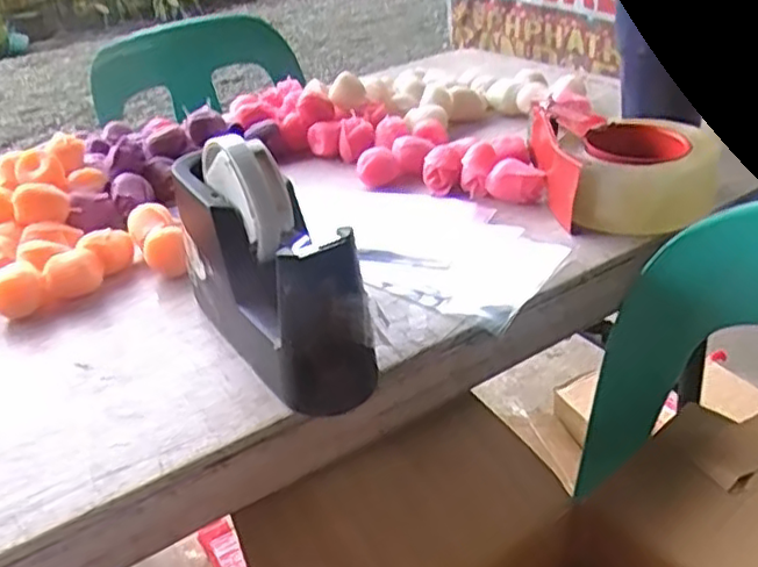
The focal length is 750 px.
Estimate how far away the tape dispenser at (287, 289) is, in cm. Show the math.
Edge pixels: (247, 140), (306, 415)
True size ≈ 17.2 cm
Apparent size = sqrt((306 - 247)^2 + (415 - 140)^2) = 281 px
Distance = focal length * true size / apparent size = 750 * 17.2 / 281 = 45.9 cm
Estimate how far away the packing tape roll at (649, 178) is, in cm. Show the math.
Edge pixels: (560, 147), (720, 147)
True size ≈ 12.8 cm
Apparent size = 720 - 560 = 160 px
Distance = focal length * true size / apparent size = 750 * 12.8 / 160 = 60.0 cm
